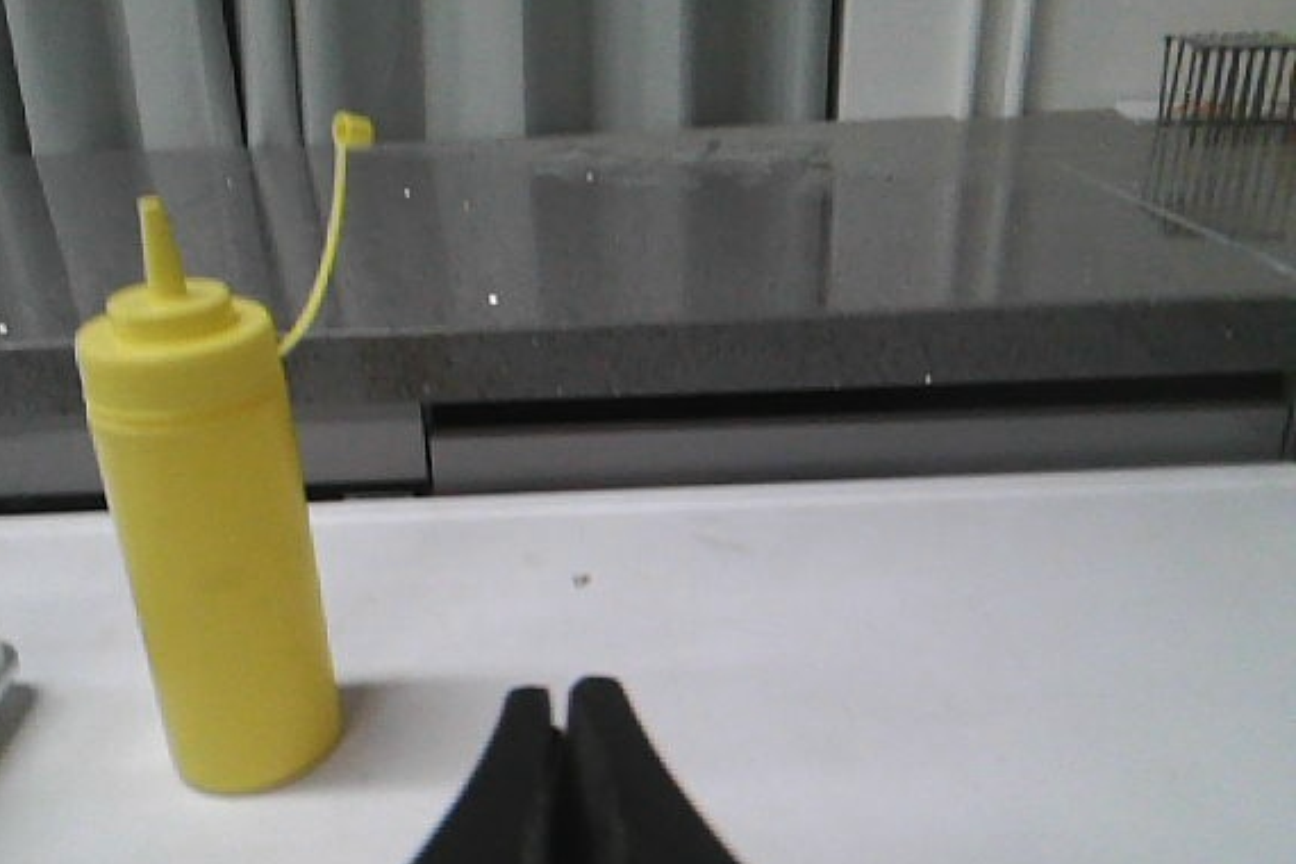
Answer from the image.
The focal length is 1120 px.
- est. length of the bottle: 20.7 cm
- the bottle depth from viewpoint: 34.1 cm
